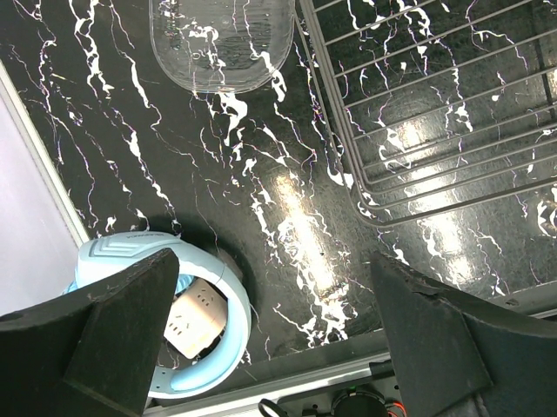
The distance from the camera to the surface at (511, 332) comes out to 6.1 cm.
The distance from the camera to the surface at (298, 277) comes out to 38.5 cm.
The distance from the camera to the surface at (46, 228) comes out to 43.3 cm.
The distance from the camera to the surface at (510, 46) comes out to 30.3 cm.
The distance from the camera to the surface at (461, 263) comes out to 35.2 cm.
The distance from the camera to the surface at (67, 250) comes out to 44.7 cm.
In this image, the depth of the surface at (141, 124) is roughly 37.9 cm.
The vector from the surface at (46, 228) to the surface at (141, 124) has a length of 19.6 cm.
